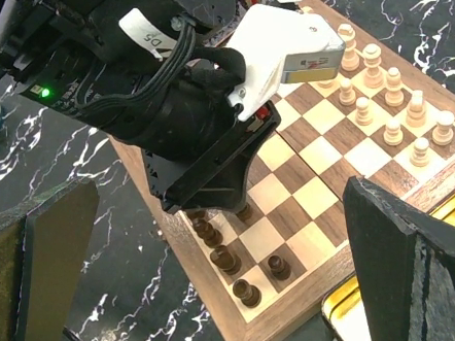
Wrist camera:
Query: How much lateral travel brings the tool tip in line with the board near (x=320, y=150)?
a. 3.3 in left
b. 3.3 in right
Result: b.
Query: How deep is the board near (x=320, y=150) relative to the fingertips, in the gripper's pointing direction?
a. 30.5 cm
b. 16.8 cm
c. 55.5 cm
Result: b.
